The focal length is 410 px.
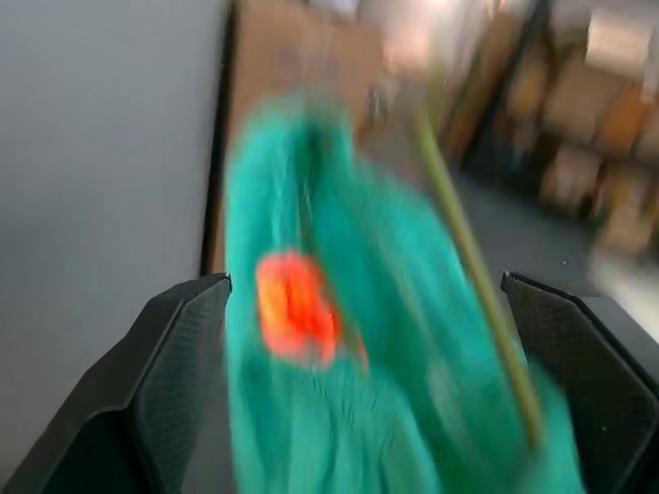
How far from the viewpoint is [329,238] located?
0.19 metres

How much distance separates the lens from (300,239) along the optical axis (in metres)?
0.19

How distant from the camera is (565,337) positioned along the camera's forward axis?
0.268 feet

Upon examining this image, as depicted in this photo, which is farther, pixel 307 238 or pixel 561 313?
pixel 307 238

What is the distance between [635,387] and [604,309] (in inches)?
0.65

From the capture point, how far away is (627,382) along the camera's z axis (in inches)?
2.57

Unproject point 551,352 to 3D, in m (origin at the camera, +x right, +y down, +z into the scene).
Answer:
(0.047, 0.022, 0.086)

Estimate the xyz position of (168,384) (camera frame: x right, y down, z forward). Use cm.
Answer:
(-2.8, 2.4, 7.0)

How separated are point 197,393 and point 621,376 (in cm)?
7.6

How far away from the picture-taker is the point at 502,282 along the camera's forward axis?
0.362 feet

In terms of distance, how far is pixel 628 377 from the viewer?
0.214 ft

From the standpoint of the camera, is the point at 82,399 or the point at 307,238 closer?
the point at 82,399

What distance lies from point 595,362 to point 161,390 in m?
0.08

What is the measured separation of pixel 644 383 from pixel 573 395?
17 mm

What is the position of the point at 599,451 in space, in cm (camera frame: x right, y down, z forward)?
(4.7, 3.6, 7.1)

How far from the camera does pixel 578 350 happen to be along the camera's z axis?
0.253ft

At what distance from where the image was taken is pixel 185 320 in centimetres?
7.9

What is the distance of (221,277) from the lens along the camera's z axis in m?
0.10

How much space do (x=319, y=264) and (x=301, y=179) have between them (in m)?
0.04

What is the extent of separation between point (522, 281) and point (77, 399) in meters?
0.10
